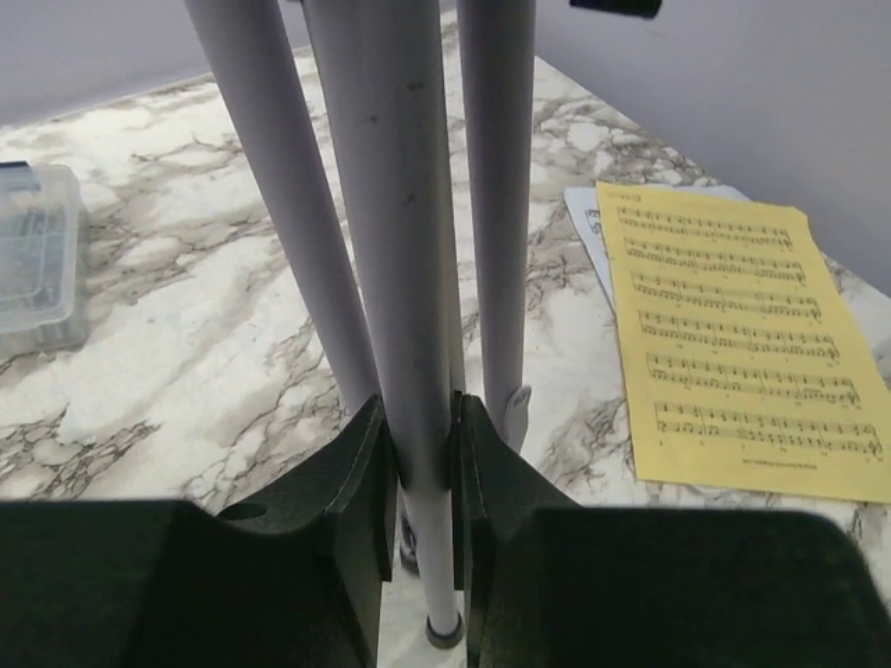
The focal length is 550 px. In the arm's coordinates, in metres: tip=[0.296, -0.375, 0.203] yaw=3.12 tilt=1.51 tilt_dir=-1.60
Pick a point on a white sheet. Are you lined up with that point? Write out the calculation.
White sheet: at (585, 230)
Where the gripper would land if it went straight down: (392, 576)
Gap right in the picture ~ 0.155 m
Gap up in the picture ~ 0.295 m
Picture right, in the arm's axes = (cos(yaw), sin(yaw)) = (cos(3.12), sin(3.12)) = (-1.000, 0.022)
Picture up, in the arm's axes = (-sin(yaw), cos(yaw)) = (-0.022, -1.000)
Move = gap right * picture right + gap up * picture up = 0.155 * (-1.000, 0.022) + 0.295 * (-0.022, -1.000) = (-0.161, -0.292) m
Goal = tip + move = (0.296, -0.375) + (-0.161, -0.292) = (0.135, -0.667) m
Length of the move = sqrt((-0.161)**2 + (-0.292)**2) = 0.333 m
Lined up (within 0.02 m)? 0.333 >= 0.02, so no
